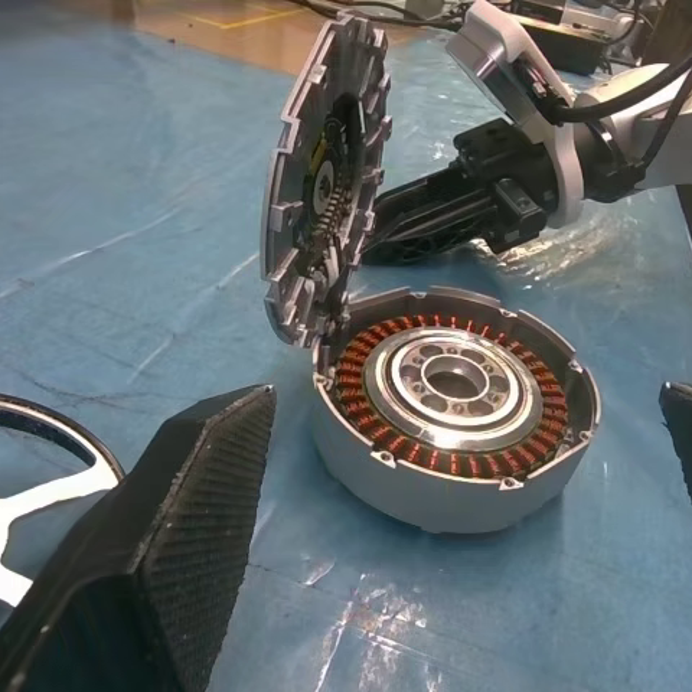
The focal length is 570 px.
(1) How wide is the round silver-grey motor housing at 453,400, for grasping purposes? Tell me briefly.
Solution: For the round silver-grey motor housing at 453,400, the width is 8.9 cm.
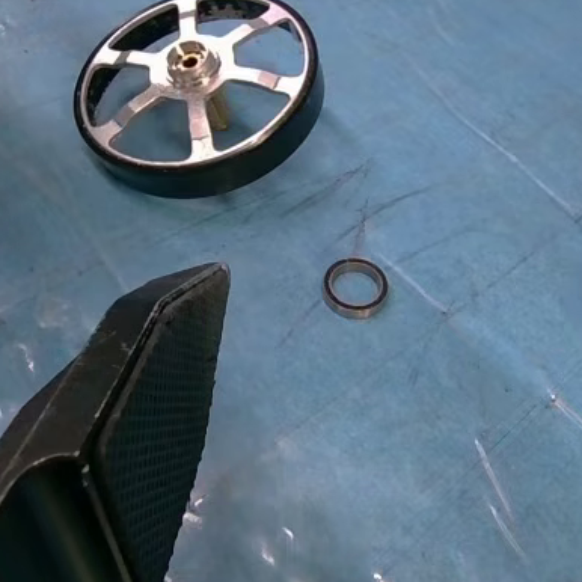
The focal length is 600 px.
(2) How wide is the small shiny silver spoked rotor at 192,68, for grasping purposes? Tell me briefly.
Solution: For the small shiny silver spoked rotor at 192,68, the width is 8.2 cm.
